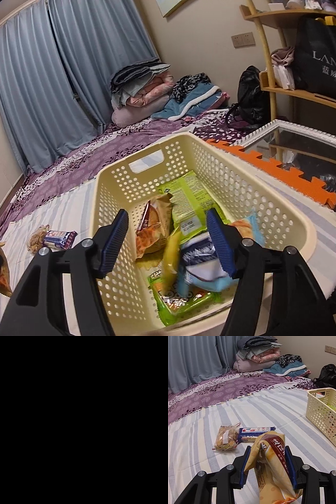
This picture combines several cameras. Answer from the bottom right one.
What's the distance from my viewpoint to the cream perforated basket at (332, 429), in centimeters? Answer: 22.0
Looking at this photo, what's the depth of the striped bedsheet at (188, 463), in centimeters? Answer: 24.6
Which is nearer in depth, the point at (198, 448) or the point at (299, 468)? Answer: point at (299, 468)
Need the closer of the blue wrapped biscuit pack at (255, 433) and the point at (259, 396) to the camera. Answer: blue wrapped biscuit pack at (255, 433)
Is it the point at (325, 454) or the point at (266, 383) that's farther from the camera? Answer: point at (266, 383)
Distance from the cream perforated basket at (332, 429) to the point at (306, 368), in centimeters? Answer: 123.6
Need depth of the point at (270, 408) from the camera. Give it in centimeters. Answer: 42.6
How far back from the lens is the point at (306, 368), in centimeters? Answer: 108.0
